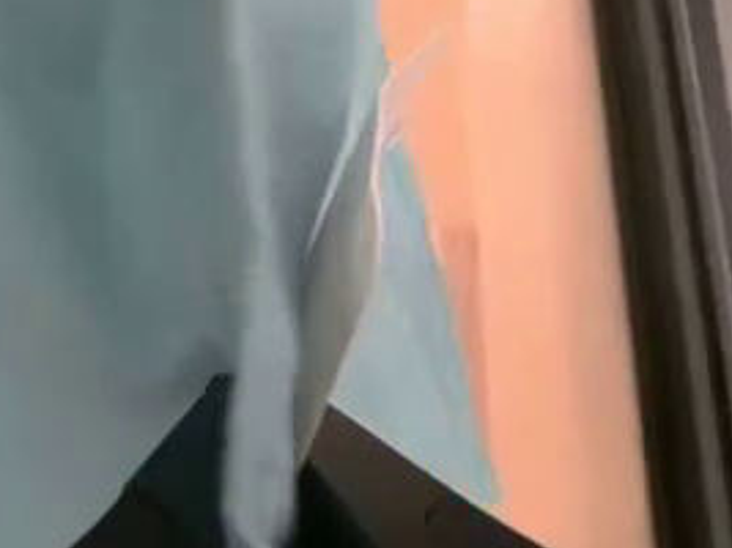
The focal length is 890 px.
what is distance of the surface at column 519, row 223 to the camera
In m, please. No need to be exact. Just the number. 0.29
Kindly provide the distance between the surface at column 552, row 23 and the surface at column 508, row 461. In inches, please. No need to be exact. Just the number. 6
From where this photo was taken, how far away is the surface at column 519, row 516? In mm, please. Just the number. 257
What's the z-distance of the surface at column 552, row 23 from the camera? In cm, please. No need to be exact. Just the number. 33
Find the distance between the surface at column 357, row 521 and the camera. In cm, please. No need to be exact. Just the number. 7
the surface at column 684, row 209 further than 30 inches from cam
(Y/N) N
